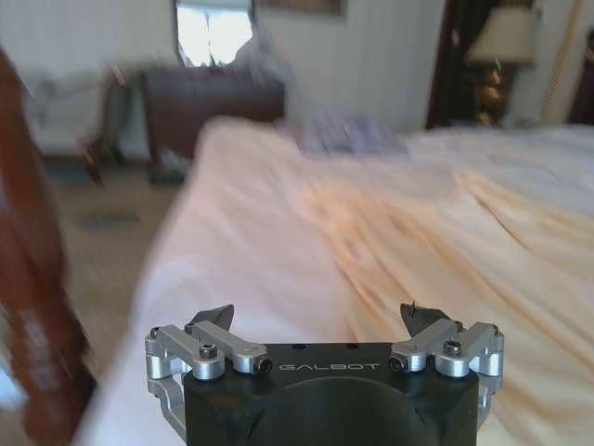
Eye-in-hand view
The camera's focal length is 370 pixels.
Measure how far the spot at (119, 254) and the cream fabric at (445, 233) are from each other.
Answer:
Close to 1.646 m.
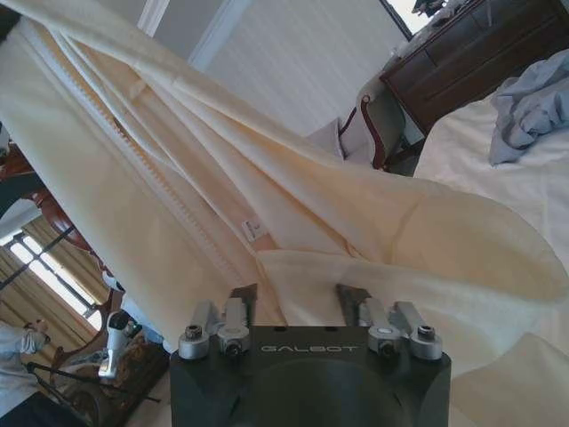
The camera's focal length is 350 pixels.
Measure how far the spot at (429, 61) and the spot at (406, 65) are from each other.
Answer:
Close to 0.172 m.
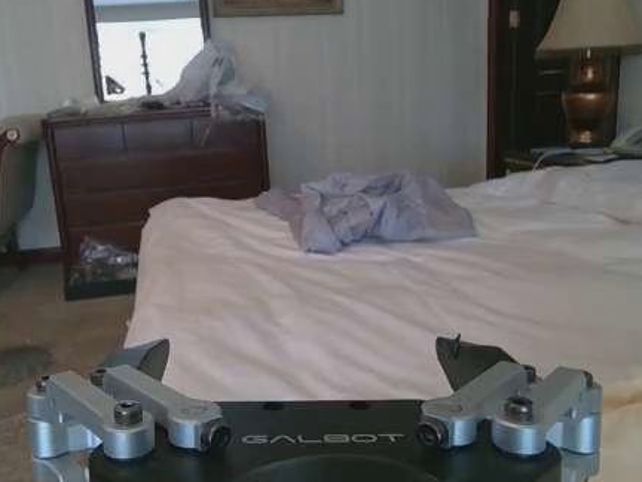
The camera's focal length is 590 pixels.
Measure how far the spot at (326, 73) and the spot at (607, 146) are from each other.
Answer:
Close to 1.673 m.
